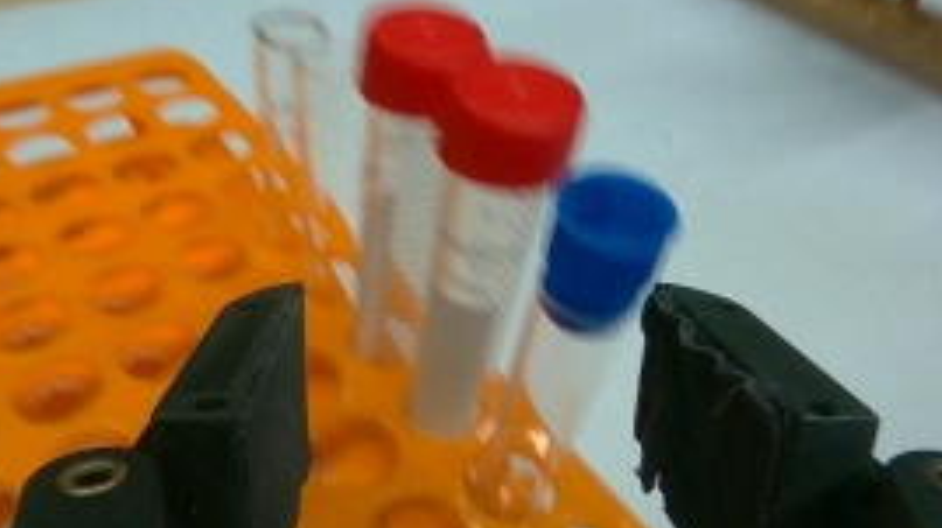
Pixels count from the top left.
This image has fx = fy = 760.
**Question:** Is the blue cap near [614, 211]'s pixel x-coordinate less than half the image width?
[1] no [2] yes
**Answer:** [1]

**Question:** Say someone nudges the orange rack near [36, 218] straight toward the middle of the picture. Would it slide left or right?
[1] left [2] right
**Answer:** [2]

